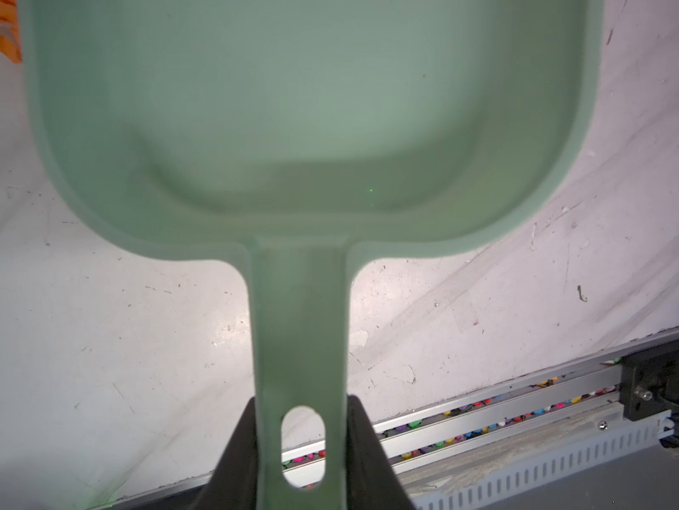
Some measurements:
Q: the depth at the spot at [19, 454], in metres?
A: 0.180 metres
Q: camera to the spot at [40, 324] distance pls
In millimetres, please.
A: 168 millimetres
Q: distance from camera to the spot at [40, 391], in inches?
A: 6.9 inches
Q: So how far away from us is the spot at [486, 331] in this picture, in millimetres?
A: 274 millimetres
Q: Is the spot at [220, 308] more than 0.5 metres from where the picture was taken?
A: No
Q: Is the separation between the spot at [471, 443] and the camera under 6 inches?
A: No
